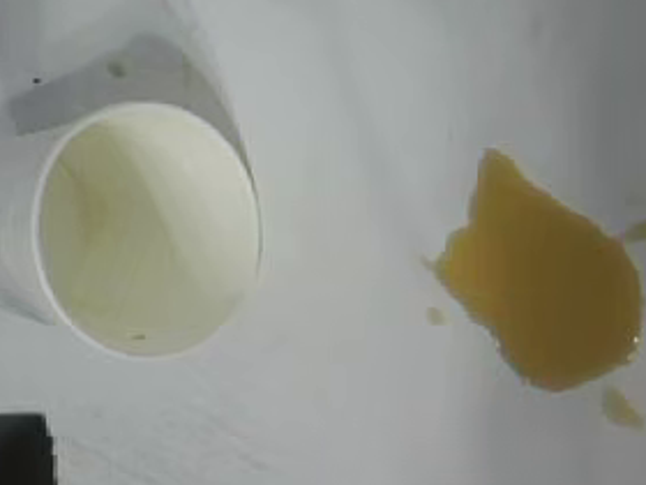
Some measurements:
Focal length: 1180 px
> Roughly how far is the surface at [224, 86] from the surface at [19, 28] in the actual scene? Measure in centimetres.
8.5 cm
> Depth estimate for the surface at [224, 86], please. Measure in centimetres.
33.6 cm
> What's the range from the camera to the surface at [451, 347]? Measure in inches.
12.1 in
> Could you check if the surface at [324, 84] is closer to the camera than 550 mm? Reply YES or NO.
YES
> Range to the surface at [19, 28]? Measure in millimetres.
382 mm
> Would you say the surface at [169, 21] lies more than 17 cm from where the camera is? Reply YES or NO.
YES
